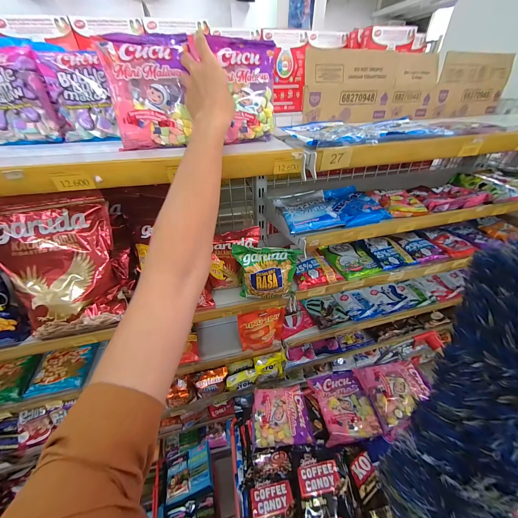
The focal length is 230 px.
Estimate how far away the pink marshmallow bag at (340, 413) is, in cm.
64.4
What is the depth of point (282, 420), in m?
0.614
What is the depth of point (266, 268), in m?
0.521
